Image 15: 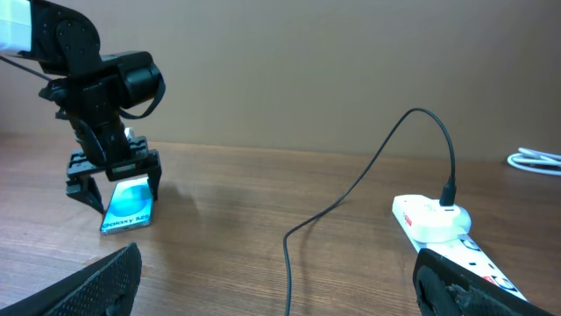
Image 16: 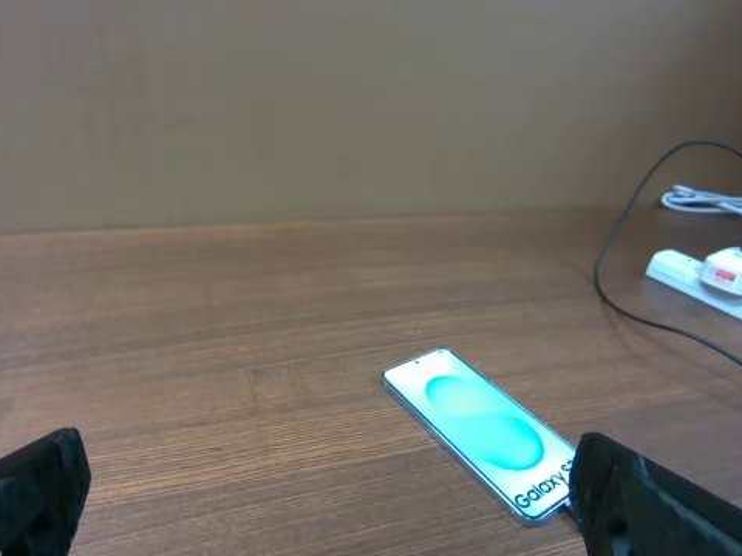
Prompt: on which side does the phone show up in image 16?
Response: Right

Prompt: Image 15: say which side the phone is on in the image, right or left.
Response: Left

